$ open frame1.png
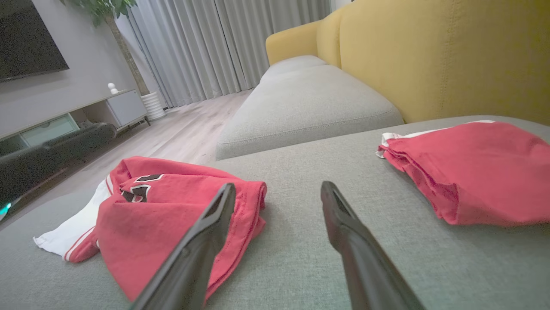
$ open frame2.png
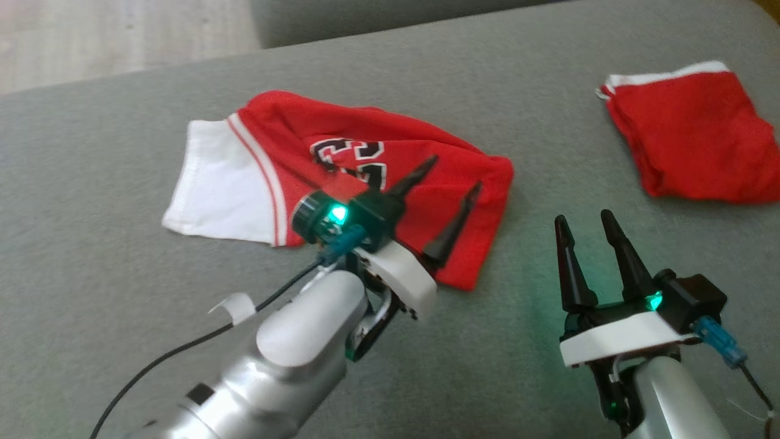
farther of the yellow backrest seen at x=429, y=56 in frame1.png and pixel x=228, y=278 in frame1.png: The yellow backrest seen at x=429, y=56 in frame1.png.
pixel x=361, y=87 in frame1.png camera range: 72.8 centimeters.
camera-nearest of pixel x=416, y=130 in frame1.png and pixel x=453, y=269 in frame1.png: Pixel x=453, y=269 in frame1.png.
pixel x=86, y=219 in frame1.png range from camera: 31.9 centimeters.
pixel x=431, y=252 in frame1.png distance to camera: 16.4 centimeters.
